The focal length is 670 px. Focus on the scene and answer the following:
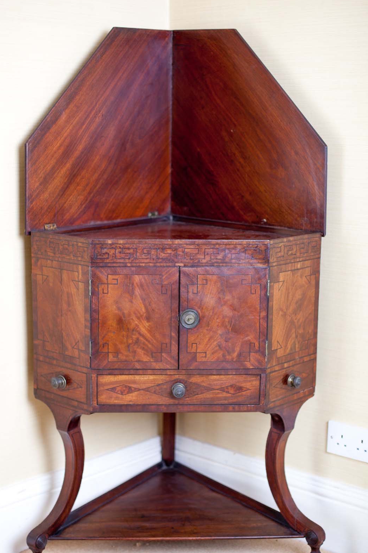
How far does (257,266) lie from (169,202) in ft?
2.01

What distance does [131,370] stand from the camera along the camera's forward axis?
168 cm

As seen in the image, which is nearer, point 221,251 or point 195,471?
point 221,251

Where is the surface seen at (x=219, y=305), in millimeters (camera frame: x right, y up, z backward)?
(87, -71, -1654)

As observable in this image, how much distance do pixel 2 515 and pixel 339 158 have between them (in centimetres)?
137

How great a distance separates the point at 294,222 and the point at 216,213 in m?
0.27

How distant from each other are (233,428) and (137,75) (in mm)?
1154

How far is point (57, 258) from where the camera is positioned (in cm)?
171

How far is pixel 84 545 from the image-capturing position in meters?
1.97

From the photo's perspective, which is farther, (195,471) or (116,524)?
(195,471)

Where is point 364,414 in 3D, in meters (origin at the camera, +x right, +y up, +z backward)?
(0.51, -0.39, -1.90)

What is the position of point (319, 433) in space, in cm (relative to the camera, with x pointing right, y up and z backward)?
(40, -47, -200)

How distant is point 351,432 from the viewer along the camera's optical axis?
6.32 feet

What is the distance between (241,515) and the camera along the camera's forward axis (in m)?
1.96

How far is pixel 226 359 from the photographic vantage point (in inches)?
66.0

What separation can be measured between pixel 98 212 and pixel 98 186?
0.25 feet

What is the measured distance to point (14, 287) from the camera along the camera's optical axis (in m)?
1.85

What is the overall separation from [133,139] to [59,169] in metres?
0.29

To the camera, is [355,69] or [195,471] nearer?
[355,69]

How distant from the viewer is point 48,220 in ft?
6.00

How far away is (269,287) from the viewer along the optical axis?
1646mm
